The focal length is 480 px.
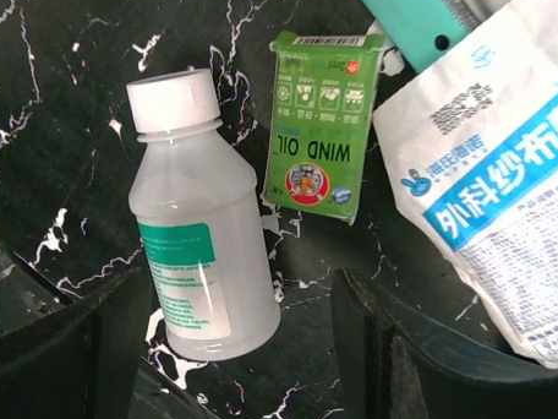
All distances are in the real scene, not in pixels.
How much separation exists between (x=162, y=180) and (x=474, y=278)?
0.11m

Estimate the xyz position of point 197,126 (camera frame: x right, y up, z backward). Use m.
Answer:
(-0.026, 0.027, -0.155)

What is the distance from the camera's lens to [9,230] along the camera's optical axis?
9.33 inches

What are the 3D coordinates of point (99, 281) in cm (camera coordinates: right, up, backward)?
(-8.8, -3.5, -23.3)

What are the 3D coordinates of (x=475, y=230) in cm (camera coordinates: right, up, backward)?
(6.3, -0.7, -15.5)

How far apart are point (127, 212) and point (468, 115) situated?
0.474 feet

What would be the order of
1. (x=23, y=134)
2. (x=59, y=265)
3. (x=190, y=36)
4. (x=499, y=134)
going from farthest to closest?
1. (x=59, y=265)
2. (x=23, y=134)
3. (x=190, y=36)
4. (x=499, y=134)

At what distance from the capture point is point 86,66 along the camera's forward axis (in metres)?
0.19

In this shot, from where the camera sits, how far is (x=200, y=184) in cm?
15.5

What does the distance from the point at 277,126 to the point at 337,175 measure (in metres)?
0.03

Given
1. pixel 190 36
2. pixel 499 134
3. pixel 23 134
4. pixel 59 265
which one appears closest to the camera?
pixel 499 134

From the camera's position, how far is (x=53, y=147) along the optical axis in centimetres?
21.1

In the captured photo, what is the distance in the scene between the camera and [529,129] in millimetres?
138

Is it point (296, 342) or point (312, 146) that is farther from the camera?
point (296, 342)

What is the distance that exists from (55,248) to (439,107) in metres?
0.19

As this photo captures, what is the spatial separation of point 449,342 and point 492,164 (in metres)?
0.08

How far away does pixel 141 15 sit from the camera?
0.18 m

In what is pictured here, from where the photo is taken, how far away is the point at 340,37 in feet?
0.52

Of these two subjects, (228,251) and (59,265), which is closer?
(228,251)

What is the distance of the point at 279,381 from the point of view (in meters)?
0.23

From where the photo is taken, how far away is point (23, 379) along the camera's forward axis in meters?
0.06

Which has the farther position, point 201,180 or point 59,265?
point 59,265

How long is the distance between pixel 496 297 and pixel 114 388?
0.404 ft
